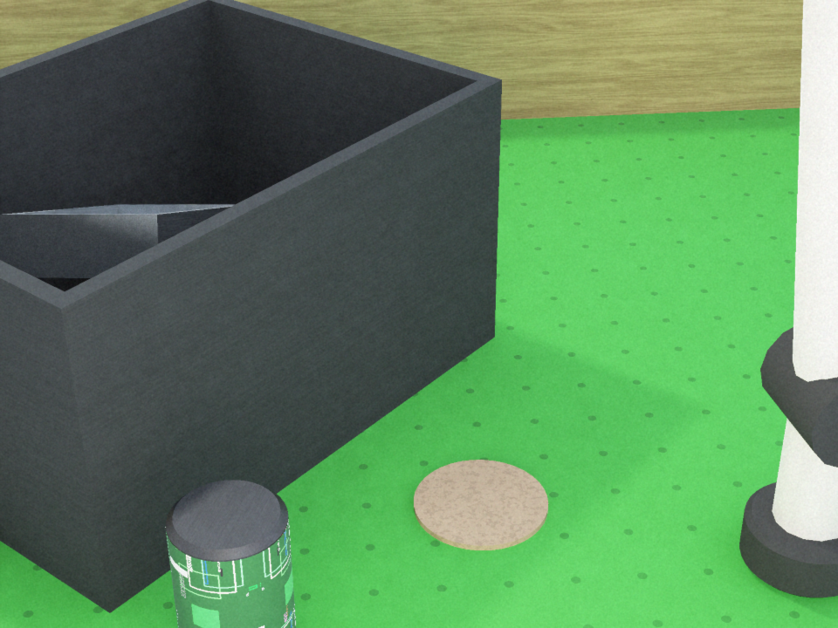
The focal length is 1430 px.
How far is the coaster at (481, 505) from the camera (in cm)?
95.7
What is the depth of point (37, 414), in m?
0.832
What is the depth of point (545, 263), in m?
1.244
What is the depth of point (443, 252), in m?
1.044
